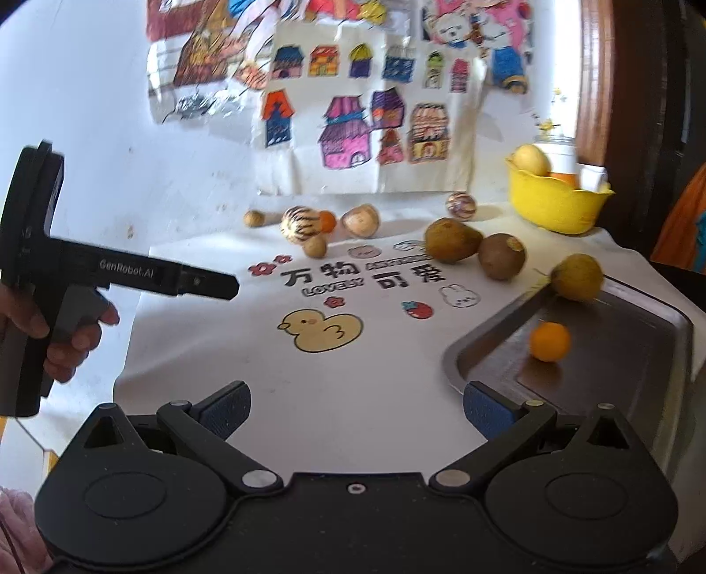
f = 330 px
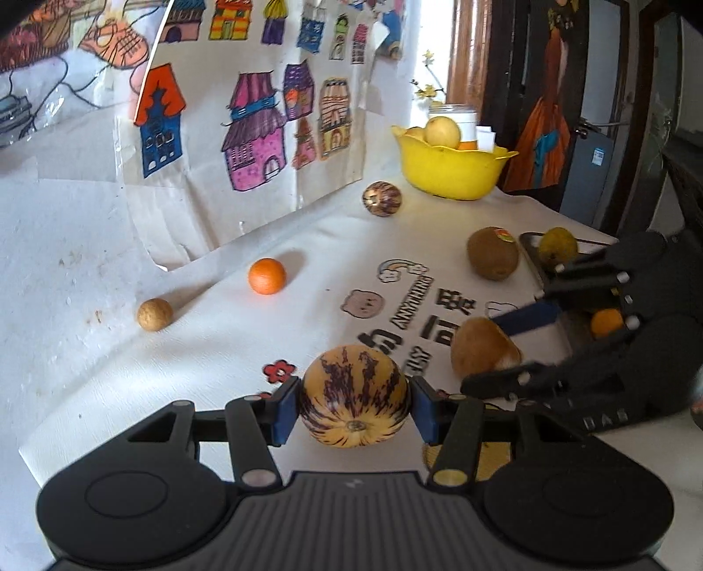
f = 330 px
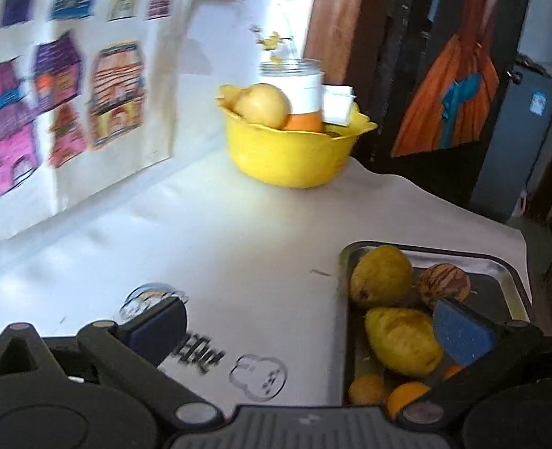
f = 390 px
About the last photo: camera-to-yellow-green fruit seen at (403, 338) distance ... 10.3 inches
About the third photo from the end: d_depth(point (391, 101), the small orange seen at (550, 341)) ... 7.5 inches
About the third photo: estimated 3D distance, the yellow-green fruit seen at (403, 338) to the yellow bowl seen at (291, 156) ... 10.5 inches
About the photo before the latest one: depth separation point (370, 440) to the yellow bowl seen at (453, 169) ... 12.3 inches
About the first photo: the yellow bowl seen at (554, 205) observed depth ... 17.2 inches
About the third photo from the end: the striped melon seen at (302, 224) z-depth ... 15.0 inches
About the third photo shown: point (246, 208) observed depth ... 18.3 inches
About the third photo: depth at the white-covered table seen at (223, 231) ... 16.4 inches
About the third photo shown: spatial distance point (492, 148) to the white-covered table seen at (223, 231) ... 64.8 inches
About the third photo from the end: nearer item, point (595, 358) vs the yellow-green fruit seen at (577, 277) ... point (595, 358)
